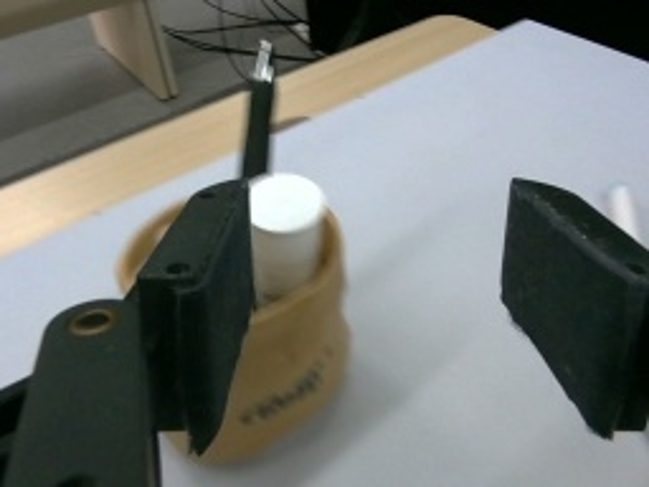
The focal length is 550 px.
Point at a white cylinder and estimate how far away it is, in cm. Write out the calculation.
Position in the image: (287, 211)
Edges: (287, 173), (287, 292)
Size in pixels = 292 − 173 = 119 px
Actual size ≈ 3.9 cm
Distance from the camera = focal length × actual size / size in pixels = 550 × 3.9 / 119 = 18.0 cm
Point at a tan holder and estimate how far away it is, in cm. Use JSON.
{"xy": [287, 379], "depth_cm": 18.8}
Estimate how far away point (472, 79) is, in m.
0.424
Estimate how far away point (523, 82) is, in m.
0.417
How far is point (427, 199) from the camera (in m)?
0.320
